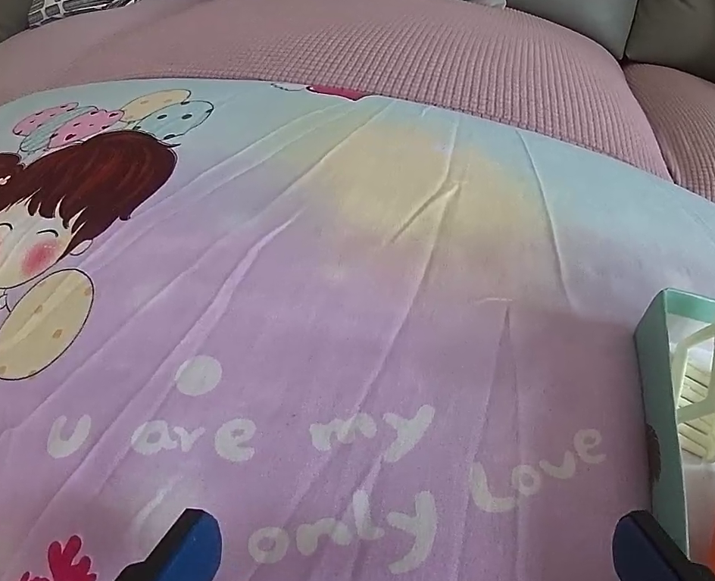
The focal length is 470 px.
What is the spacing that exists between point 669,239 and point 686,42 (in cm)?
70.0

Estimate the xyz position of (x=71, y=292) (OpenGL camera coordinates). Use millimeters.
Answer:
(-141, 6, -199)

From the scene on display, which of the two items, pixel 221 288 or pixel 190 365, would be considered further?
pixel 221 288

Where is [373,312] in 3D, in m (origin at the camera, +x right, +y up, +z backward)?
(0.007, -0.009, -0.189)

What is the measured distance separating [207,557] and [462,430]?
97 mm

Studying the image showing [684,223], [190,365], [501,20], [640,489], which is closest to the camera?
[640,489]

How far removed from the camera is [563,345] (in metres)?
0.180

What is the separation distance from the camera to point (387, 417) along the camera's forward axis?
0.159 m

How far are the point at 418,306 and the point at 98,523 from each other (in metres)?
0.150

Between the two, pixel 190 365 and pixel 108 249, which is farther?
pixel 108 249

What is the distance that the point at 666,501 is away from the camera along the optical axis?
0.383ft

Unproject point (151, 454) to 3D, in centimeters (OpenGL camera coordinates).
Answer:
(-7.5, -5.4, -14.7)

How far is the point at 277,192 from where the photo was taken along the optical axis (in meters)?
0.241

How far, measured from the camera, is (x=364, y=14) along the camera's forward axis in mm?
503

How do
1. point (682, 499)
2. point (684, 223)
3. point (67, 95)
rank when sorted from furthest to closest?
point (67, 95) → point (684, 223) → point (682, 499)

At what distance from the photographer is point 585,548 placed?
0.402ft

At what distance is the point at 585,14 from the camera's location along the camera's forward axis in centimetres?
66.6

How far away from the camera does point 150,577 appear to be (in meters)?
0.072

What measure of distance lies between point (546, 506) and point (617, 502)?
0.029 metres

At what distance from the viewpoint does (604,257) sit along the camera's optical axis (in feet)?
0.712

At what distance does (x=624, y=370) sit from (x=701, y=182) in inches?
12.68

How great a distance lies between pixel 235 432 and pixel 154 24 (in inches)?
26.04

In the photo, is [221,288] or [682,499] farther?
[221,288]
